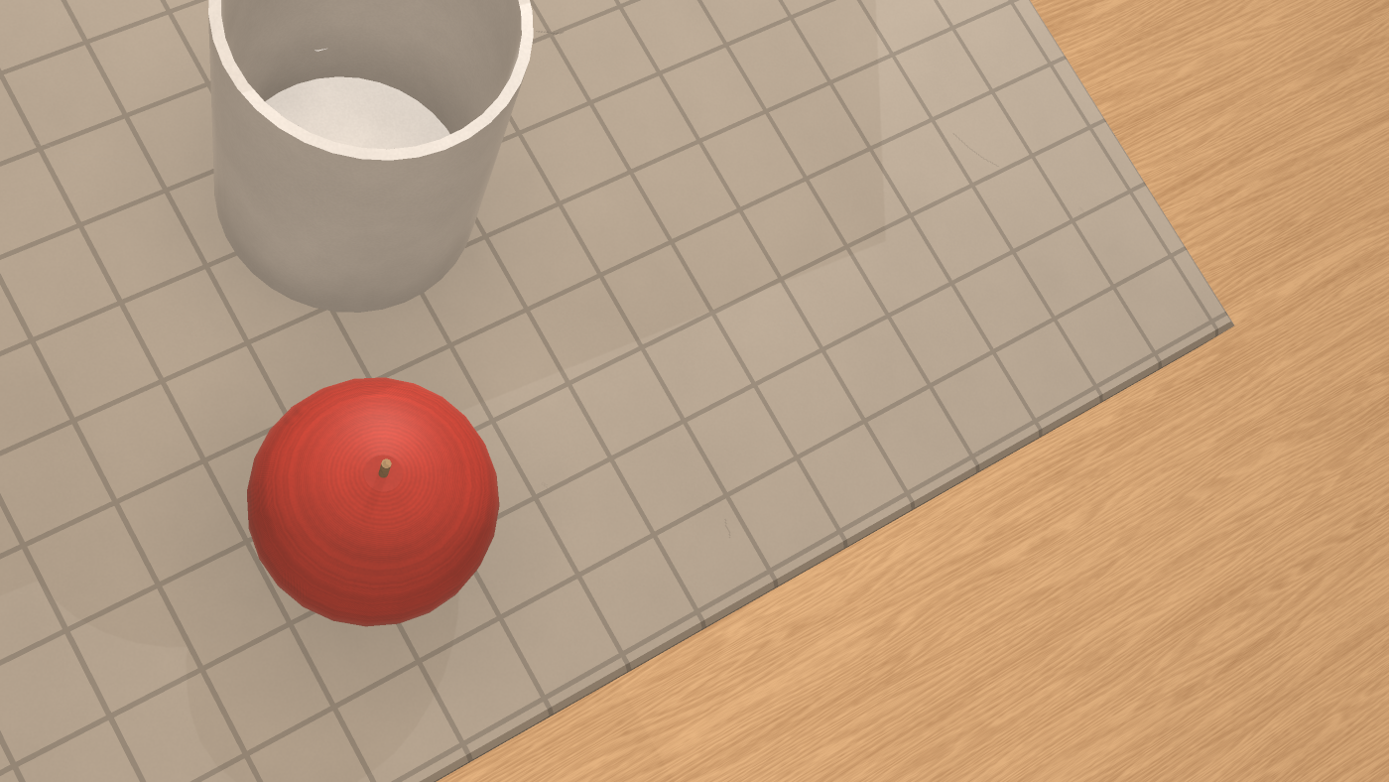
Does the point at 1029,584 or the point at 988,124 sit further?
the point at 1029,584

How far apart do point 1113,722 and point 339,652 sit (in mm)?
861

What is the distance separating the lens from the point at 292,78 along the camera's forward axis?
52.9cm

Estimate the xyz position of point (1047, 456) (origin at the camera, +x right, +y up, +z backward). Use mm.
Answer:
(266, -49, -1283)

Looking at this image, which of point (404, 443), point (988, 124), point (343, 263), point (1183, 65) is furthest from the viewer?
point (1183, 65)

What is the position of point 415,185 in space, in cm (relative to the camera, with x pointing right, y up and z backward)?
(-7.2, 5.3, -43.7)

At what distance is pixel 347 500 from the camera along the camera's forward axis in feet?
1.452

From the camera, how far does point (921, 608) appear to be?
1222 millimetres

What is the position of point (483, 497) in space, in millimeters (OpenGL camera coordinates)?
(-57, -29, -463)

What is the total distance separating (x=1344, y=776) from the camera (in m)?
1.267

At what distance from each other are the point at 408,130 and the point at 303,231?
85 mm

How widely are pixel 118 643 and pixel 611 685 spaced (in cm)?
69.3

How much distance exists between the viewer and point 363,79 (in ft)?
1.775

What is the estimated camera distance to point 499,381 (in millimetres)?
527

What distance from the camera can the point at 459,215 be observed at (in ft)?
1.586

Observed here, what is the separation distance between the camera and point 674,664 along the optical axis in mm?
1165

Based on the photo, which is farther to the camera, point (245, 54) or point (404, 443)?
point (245, 54)

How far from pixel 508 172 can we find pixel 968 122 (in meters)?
0.165

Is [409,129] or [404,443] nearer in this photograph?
[404,443]

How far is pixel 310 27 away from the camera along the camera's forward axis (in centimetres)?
50.3

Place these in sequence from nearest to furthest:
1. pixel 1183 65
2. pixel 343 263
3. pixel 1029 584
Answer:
pixel 343 263
pixel 1029 584
pixel 1183 65

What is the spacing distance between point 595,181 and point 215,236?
0.121 m

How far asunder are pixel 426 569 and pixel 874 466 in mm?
165
